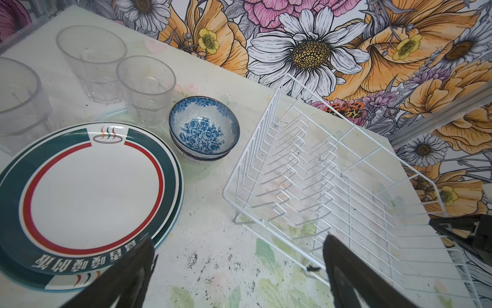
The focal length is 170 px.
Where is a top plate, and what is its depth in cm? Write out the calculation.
Position in the image: (89, 187)
Edges: (89, 123), (89, 271)
Size in pixels = 271 - 123 = 148 px
True size ≈ 17.7 cm
Distance = focal length * true size / size in pixels = 170 * 17.7 / 148 = 20.3 cm
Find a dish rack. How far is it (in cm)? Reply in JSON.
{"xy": [318, 180], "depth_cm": 43.8}
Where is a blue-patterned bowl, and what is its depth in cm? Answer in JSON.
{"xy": [204, 124], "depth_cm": 33.9}
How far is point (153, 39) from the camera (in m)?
0.452
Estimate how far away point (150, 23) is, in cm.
45.0
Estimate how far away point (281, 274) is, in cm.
29.0
